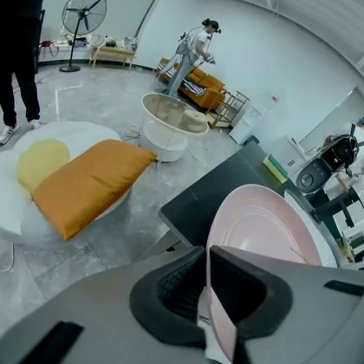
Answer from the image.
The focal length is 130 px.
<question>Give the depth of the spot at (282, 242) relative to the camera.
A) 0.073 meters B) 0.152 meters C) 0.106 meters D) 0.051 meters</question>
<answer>B) 0.152 meters</answer>
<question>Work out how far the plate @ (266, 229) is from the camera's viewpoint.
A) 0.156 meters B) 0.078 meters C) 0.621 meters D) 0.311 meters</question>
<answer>A) 0.156 meters</answer>
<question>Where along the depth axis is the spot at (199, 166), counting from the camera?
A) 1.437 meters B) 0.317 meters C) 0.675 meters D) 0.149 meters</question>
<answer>A) 1.437 meters</answer>
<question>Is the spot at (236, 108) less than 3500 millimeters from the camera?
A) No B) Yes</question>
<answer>B) Yes</answer>
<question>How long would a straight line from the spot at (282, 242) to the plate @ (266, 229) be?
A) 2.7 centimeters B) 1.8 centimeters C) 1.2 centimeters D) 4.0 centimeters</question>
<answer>D) 4.0 centimeters</answer>
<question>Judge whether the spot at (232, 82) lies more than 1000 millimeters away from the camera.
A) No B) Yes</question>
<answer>B) Yes</answer>
